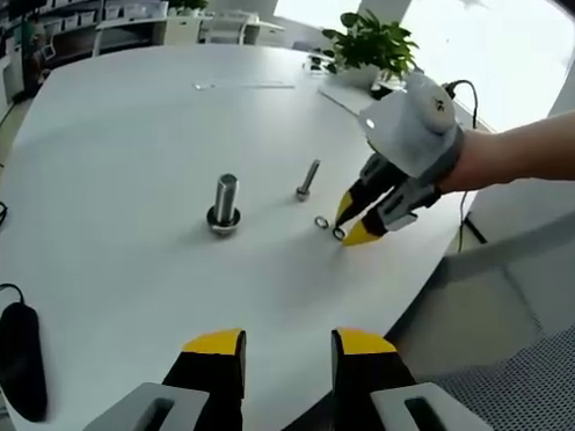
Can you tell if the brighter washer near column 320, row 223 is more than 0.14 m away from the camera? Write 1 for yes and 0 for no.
1
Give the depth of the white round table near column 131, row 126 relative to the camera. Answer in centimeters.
34.0
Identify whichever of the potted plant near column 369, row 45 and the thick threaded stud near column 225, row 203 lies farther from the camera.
potted plant
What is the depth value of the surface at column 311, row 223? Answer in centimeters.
30.8
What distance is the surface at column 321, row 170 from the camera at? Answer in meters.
0.396
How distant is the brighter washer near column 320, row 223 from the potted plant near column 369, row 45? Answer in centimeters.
89.8
